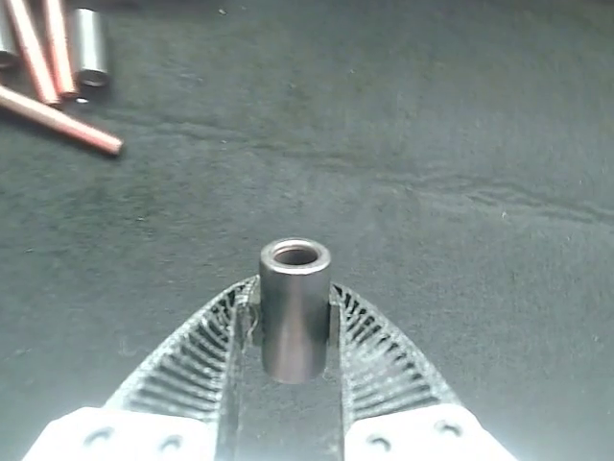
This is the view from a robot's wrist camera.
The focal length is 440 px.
Q: What does the steel sleeve near x=295, y=331 measure lengthwise in cm? Round it. Answer in JSON.
A: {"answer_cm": 4}
Q: Compute the depth of the steel sleeve near x=295, y=331 in camera coordinates. Use cm. Round it. Answer in JSON.
A: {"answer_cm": 12}
Q: width of the steel sleeve near x=295, y=331 in cm? Round it. Answer in JSON.
A: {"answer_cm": 2}
